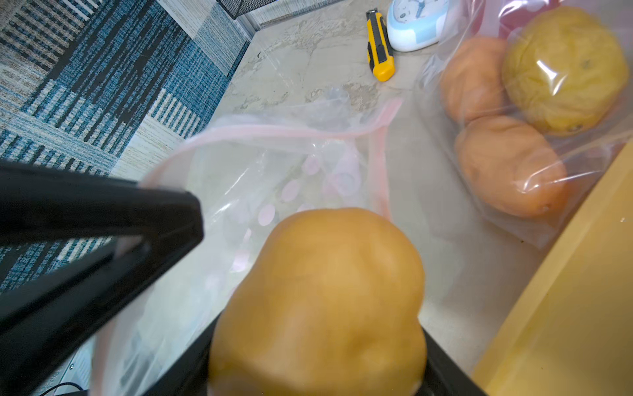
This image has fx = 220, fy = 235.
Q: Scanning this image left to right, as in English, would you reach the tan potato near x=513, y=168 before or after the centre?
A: after
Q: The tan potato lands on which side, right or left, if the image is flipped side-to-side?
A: left
